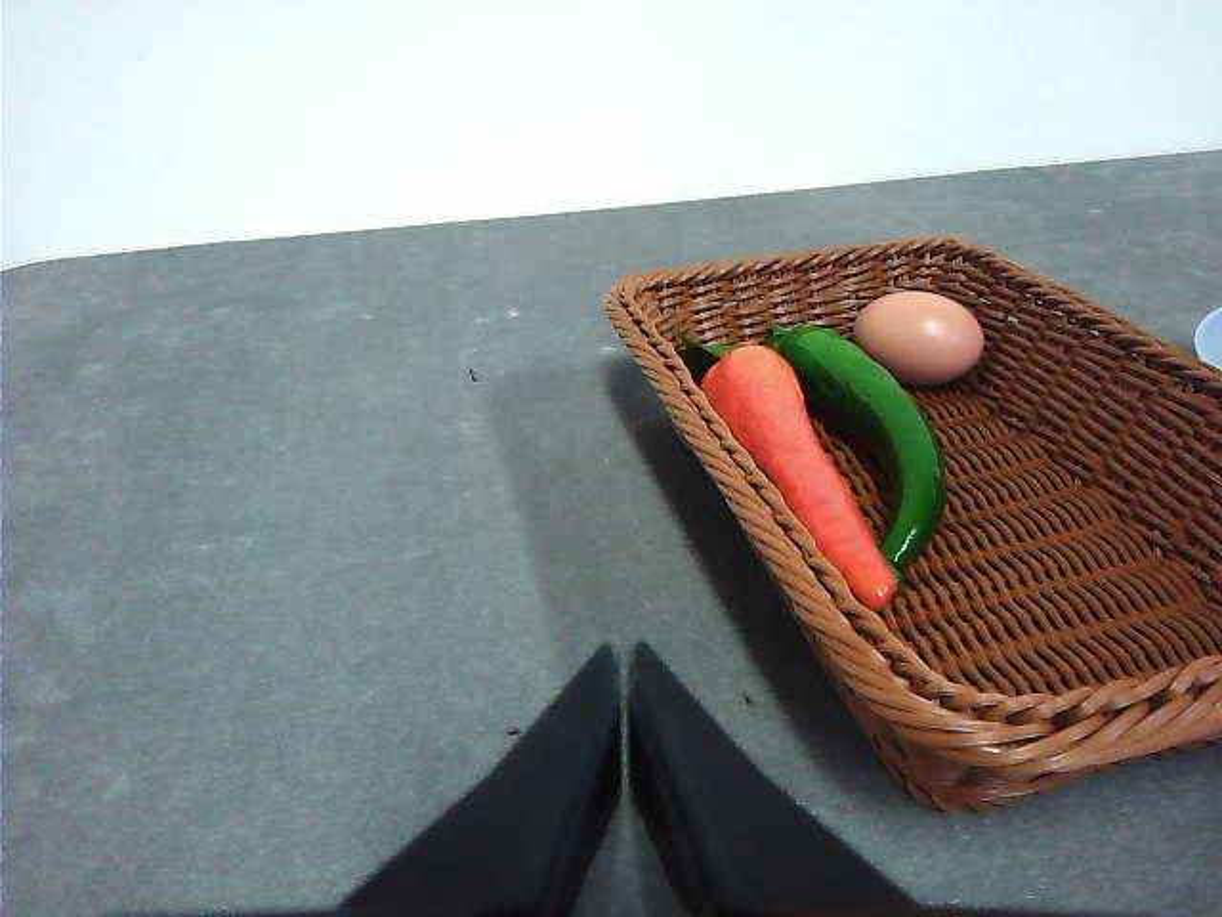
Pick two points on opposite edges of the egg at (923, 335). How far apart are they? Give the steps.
True size ≈ 5.4 cm
Edges: (879, 298), (966, 373)
Apparent size = √((966 − 879)² + (373 − 298)²) = 115 px
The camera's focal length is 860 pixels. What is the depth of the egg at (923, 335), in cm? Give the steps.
Distance = focal length × true size ÷ apparent size = 860 × 5.4 ÷ 115 = 40.4 cm
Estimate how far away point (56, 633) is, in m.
0.316
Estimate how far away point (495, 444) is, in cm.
41.7
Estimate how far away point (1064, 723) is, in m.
0.186
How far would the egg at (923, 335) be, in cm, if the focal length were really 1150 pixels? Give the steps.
Distance = focal length × true size ÷ apparent size = 1150 × 5.4 ÷ 115 = 54.0 cm
